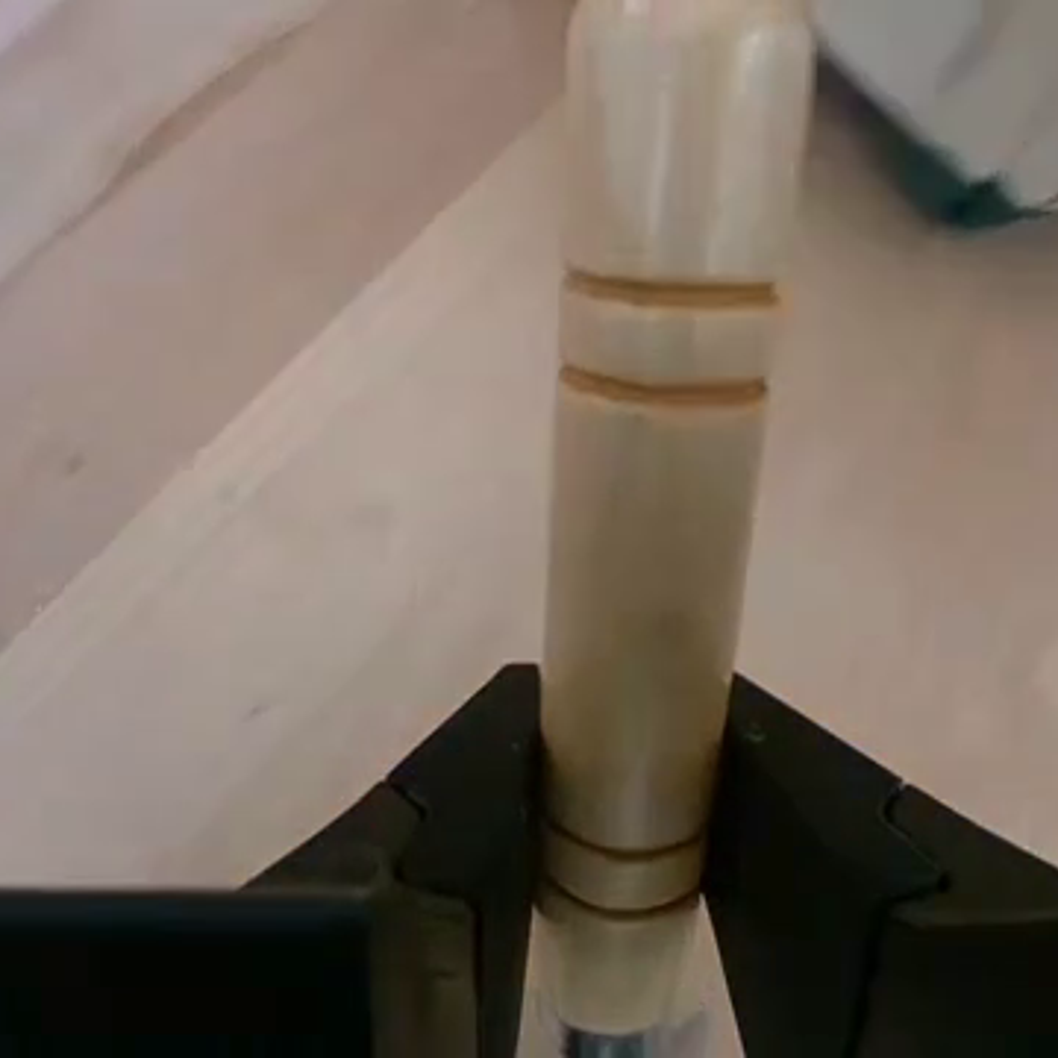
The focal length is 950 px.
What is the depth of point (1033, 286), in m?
0.191
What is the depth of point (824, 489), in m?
0.176
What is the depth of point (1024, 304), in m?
0.190
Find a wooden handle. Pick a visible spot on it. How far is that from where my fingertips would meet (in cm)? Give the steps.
Where the fingertips would meet: pixel (608, 704), depth ≈ 11.0 cm
Wooden handle: pixel (692, 69), depth ≈ 6.5 cm
Forward = object depth - fingertip depth = 6.5 - 11.0 = -4.5 cm
Right of the fingertips ≈ 0.2 cm
Down from the fingertips ≈ -5.1 cm
Straight-line distance = √(forward² + right² + down²) = √((-4.5)² + 0.2² + (-5.1)²) = 6.8 cm
